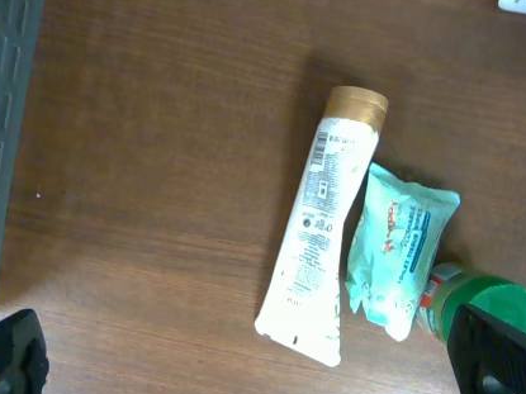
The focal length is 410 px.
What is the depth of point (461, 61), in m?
0.362
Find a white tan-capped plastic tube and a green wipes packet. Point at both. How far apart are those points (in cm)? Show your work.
White tan-capped plastic tube: at (297, 321), depth: about 32.6 cm
Green wipes packet: at (410, 209), depth: about 32.0 cm
Offset in the image plane: about 12.4 cm
Depth offset = 32.6 - 32.0 = 0.6 cm
Total distance = sqrt(offset in the image plane^2 + depth offset^2) = sqrt(12.4^2 + 0.6^2) = 12.4 cm
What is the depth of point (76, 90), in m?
0.354
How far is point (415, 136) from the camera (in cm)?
36.0
